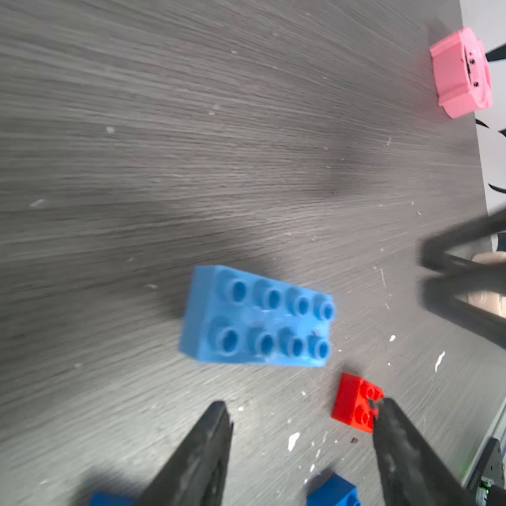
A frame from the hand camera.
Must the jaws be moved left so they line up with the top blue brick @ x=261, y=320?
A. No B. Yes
B

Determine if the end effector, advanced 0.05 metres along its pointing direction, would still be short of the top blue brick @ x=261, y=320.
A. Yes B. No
B

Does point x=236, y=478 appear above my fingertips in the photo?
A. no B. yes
A

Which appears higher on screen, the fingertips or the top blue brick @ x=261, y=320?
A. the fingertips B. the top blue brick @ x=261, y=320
B

